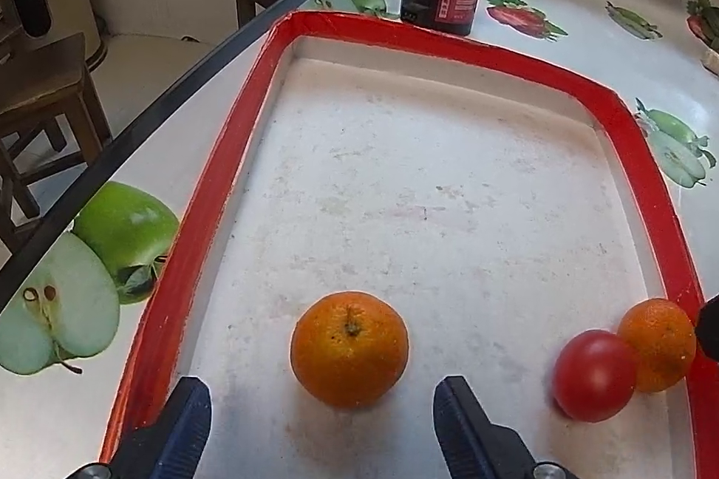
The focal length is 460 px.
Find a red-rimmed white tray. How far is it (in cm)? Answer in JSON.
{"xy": [481, 188], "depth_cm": 20.1}
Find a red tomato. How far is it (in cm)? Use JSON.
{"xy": [595, 368], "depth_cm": 12.8}
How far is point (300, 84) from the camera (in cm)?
23.3
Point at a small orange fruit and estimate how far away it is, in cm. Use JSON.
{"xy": [349, 344], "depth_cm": 12.6}
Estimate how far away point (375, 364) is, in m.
0.128
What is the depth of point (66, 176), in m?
1.244
